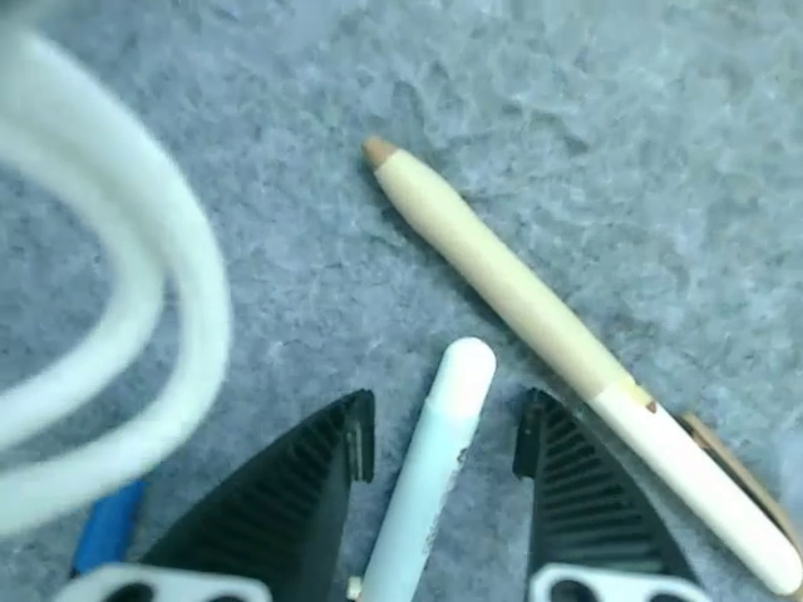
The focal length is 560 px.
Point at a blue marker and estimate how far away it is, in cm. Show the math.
Location: (104, 539)
Edges: (86, 522), (130, 536)
Apparent span = √((130 − 86)² + (536 − 522)²) = 46 px
True span ≈ 1.0 cm
Distance = focal length × true span ÷ apparent span = 560 × 1.0 ÷ 46 = 12.2 cm
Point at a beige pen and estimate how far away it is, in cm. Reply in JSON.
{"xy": [759, 533], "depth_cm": 12.1}
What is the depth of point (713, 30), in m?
0.110
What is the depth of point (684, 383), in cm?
12.4
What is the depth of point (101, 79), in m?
0.116
